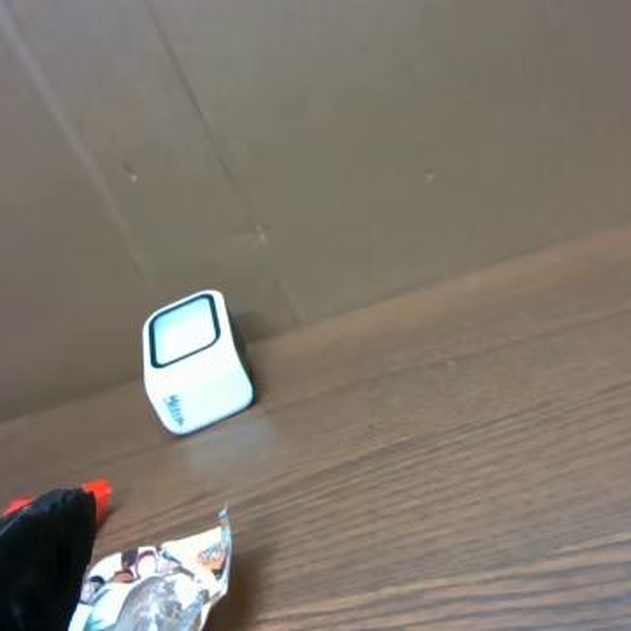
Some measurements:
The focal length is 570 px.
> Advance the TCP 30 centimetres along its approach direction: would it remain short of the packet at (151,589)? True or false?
False.
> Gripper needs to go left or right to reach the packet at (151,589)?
Left.
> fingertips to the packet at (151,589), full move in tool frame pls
12.2 centimetres to the left / 20.8 centimetres down / 15.6 centimetres forward.
